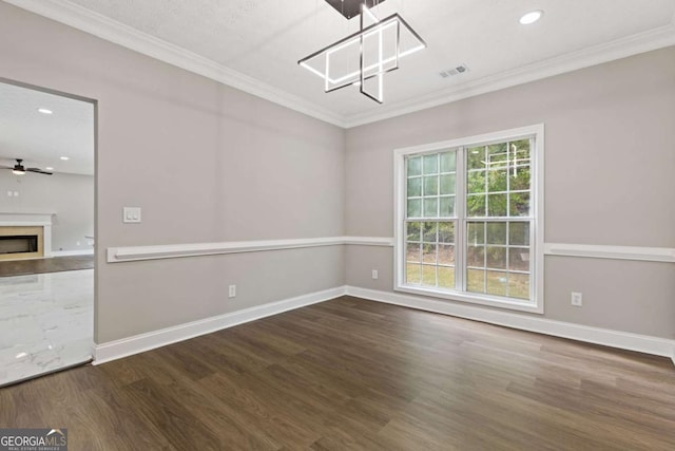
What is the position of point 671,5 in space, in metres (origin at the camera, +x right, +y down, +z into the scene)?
(2.56, -1.69, 2.29)

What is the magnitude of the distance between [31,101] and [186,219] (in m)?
3.24

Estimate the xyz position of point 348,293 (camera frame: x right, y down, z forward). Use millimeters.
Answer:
(180, 1098, 4840)

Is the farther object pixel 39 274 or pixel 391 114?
pixel 39 274

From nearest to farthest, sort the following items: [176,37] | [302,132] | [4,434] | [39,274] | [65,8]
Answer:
[4,434], [65,8], [176,37], [302,132], [39,274]

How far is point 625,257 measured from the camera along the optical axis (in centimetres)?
276

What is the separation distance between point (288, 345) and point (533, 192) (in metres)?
3.10

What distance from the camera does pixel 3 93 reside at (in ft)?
12.2

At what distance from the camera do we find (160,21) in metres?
2.48

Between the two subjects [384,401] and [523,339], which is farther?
[523,339]

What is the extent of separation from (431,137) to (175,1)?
121 inches

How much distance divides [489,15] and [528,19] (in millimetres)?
348

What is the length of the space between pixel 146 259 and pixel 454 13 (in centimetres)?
338

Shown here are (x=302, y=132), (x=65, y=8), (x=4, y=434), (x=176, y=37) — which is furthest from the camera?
(x=302, y=132)

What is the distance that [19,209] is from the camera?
9000 mm

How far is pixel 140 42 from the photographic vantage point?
266 cm

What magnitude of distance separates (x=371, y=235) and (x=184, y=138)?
9.21 ft

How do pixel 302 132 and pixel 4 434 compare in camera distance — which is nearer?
pixel 4 434

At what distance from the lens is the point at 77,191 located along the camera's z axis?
10.2m

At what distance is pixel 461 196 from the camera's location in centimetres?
381

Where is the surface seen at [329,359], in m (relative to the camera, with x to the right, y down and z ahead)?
(-0.07, 1.15, 2.56)

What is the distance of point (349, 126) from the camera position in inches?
190

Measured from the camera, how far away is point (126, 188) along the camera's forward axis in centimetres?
262
